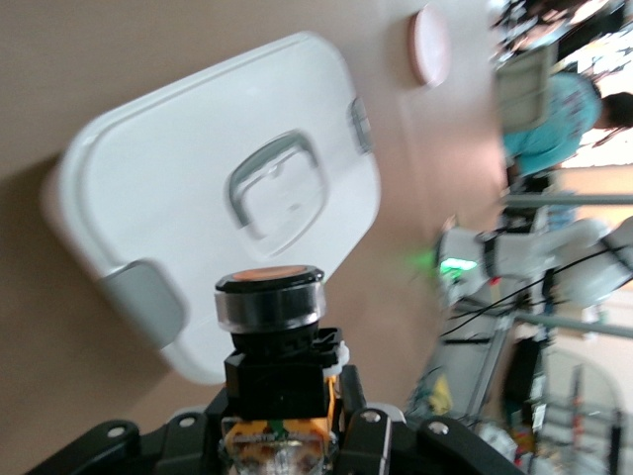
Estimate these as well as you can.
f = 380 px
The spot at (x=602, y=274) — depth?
approximately 80.3 cm
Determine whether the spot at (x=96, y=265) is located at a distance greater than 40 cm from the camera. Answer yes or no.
no
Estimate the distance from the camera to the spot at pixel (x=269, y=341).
approximately 11.7 cm
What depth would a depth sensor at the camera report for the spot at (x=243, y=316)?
approximately 11.7 cm
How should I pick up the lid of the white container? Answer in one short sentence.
Lift the grey handle in the middle of the lid, after releasing the grey clips at the ends.
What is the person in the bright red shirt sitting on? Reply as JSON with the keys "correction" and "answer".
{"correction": "The shirt is teal, not red", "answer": "a chair with a pale back"}
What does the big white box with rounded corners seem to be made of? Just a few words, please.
Smooth, hard plastic
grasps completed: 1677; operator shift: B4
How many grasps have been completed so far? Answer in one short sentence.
So far, 1677 grasps have been completed.
